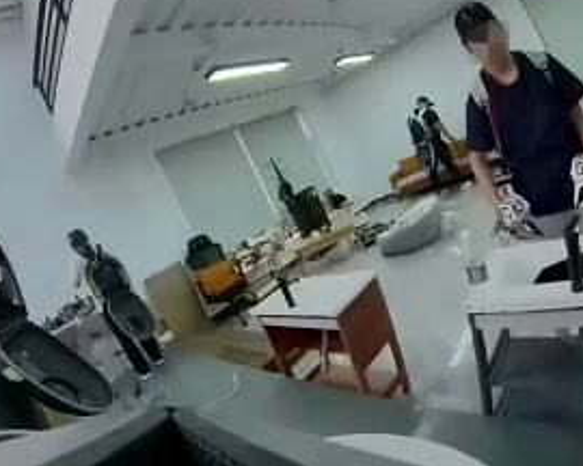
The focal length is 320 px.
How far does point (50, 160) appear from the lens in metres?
3.269

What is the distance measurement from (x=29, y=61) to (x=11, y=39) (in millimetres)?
458

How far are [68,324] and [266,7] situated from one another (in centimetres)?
377.6

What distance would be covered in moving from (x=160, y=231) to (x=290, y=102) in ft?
11.411

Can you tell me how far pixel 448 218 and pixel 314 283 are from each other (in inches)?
127.88

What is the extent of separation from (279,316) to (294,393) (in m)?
0.458

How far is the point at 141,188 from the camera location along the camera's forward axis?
4093 mm

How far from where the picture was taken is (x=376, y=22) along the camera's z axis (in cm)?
468.2

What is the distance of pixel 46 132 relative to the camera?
3241 mm

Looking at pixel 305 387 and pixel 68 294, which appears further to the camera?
pixel 68 294

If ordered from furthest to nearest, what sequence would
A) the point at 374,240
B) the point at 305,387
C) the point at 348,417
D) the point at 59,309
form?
1. the point at 374,240
2. the point at 59,309
3. the point at 305,387
4. the point at 348,417

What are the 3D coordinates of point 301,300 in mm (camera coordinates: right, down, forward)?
(58, 353, 1727)

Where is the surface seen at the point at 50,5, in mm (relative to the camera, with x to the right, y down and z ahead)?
(-2053, -2258, 2155)

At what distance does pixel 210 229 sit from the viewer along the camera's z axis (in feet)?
15.874

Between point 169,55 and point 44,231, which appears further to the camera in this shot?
point 44,231

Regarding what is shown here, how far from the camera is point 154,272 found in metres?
4.052

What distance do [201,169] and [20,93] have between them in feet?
9.309

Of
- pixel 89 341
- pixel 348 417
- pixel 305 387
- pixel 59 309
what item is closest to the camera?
pixel 348 417

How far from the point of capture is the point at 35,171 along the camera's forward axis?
313.7 centimetres

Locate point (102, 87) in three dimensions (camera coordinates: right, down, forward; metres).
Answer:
(-1.425, -1.217, 2.185)

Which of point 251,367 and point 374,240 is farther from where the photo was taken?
point 374,240

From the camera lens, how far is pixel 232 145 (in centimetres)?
525.6

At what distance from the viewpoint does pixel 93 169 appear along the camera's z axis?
3.661 meters
